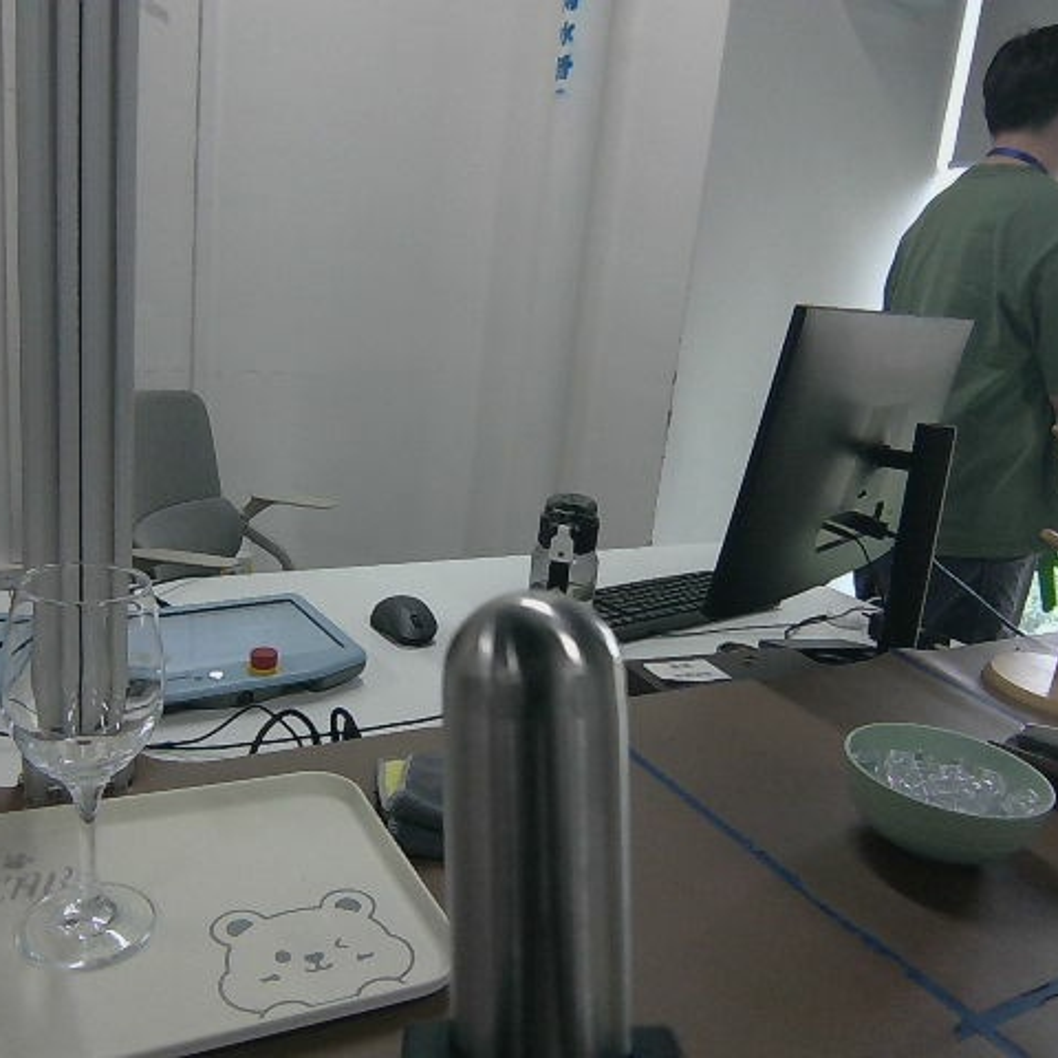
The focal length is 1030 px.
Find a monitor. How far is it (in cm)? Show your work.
Pixel: (860, 375)
Opposite edges: (817, 586), (872, 311)
Apparent size = sqrt((872 - 817)^2 + (586 - 311)^2) = 280 px
Actual size: about 31.9 cm
Distance = focal length * actual size / apparent size = 1030 * 31.9 / 280 = 117.3 cm
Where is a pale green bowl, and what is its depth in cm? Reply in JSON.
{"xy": [935, 832], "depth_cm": 65.8}
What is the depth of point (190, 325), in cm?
253.8
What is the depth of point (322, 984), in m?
0.523
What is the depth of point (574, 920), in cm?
11.0
